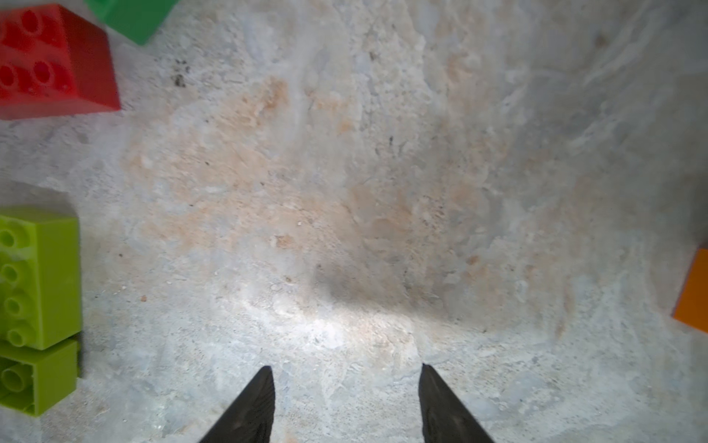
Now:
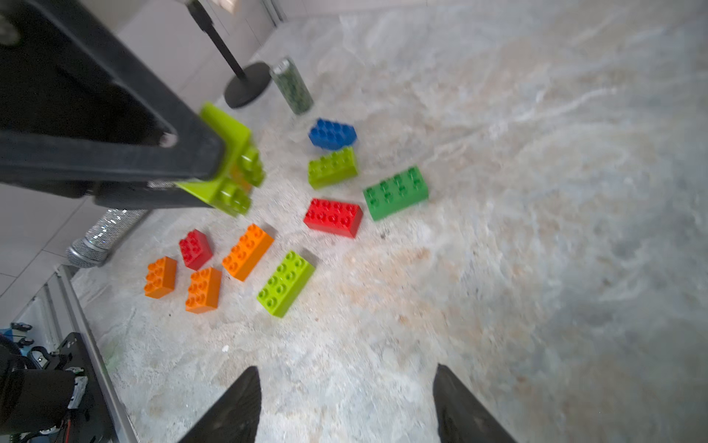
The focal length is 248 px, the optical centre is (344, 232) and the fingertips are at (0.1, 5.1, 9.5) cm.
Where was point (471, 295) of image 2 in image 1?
[383, 154]
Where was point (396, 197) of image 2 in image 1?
out of view
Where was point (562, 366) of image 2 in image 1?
[526, 220]
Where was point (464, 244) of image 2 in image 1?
[348, 41]
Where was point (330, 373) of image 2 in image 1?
[209, 363]
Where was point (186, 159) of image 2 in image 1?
out of view
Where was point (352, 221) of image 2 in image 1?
[69, 68]
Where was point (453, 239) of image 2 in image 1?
[325, 36]
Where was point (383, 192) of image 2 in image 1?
out of view
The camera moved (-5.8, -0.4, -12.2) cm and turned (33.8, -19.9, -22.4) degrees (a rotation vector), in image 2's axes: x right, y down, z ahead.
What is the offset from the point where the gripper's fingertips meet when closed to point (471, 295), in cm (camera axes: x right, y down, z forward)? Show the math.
Match in image 1: (383, 154)
Lens distortion: small, but non-square pixels can throw off triangulation
Depth ~ 22.1 cm
Right of the camera ~ 11.3 cm
Down from the camera ~ 5.2 cm
From the fingertips = (right, down, depth) - fingertips = (11.3, 5.2, 22.1) - (0.1, 5.1, 9.5) = (11.2, 0.1, 12.6) cm
Between the fingers? no
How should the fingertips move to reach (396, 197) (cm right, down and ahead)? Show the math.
Match in image 1: out of view, so can't triangulate
Depth ~ 27.6 cm
Right of the camera ~ 5.8 cm
Down from the camera ~ -3.7 cm
From the fingertips = (right, down, depth) - fingertips = (5.8, -3.7, 27.6) - (0.1, 5.1, 9.5) = (5.7, -8.8, 18.1) cm
Between the fingers? no
